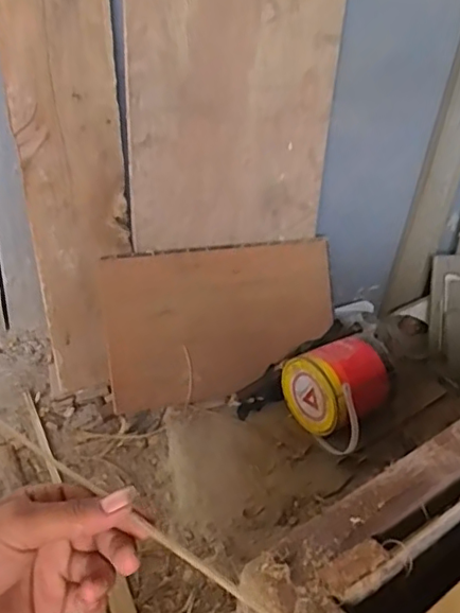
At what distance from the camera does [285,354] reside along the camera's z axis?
1.21m

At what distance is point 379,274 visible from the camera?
1.39 meters

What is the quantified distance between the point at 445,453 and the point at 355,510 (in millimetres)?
119

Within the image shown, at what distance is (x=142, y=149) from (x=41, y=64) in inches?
8.39

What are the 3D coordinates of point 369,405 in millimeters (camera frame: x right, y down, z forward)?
(257, 183, 1111)

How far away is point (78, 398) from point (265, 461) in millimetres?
395

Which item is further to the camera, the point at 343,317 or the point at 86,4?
the point at 343,317

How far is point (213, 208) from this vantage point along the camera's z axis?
1.15 meters

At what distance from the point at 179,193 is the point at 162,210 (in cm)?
4.5

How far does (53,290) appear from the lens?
1.12 meters

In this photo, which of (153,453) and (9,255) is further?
(9,255)

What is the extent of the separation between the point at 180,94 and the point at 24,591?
891 mm

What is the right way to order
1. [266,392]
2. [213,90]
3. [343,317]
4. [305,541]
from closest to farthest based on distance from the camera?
[305,541], [213,90], [266,392], [343,317]

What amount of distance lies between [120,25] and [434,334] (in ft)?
2.84

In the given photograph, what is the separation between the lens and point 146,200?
1.11 m

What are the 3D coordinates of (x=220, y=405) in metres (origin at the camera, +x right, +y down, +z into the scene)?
(-0.018, 0.194, 1.169)

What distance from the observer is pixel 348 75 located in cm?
113.8

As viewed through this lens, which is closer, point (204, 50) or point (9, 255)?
point (204, 50)

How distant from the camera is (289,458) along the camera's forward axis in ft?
3.56

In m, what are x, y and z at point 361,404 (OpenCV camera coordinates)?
(0.242, 0.180, 1.106)

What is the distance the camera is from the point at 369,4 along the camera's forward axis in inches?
41.93

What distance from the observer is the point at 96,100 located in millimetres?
997

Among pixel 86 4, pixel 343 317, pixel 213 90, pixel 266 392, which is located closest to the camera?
pixel 86 4
